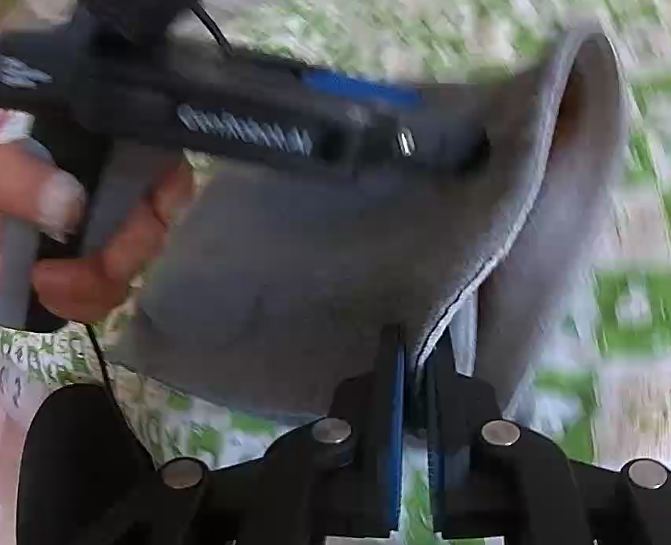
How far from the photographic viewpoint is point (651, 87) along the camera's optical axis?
0.735 feet

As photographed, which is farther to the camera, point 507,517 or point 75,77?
point 75,77

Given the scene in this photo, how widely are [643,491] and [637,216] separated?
7.07 inches

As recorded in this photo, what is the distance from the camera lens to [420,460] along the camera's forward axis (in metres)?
0.190

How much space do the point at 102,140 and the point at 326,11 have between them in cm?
48.0

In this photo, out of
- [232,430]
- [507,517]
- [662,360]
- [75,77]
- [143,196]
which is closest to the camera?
[507,517]

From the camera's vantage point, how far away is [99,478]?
0.332 meters

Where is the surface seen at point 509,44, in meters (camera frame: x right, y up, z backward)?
(0.126, 0.167, -0.309)

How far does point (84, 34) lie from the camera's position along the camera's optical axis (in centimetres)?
10.3

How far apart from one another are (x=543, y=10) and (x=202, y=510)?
1.260ft

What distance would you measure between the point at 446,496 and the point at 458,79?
1.039 feet

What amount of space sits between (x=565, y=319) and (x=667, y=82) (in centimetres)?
16.5

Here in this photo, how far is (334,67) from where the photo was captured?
0.438m

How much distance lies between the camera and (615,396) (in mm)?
162

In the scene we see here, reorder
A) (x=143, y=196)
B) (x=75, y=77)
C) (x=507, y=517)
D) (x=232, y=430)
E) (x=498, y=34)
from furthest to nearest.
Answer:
(x=498, y=34)
(x=232, y=430)
(x=143, y=196)
(x=75, y=77)
(x=507, y=517)

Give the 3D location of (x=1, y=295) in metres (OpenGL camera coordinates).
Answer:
(-0.132, -0.013, -0.155)

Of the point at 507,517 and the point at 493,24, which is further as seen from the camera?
the point at 493,24

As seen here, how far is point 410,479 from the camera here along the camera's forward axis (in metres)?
0.193

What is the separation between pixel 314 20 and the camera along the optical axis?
0.515 meters

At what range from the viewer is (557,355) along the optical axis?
0.607 feet

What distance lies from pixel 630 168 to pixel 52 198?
25.1 centimetres

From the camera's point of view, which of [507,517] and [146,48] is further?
[146,48]

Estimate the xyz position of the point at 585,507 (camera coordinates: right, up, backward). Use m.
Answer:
(0.037, -0.038, -0.061)
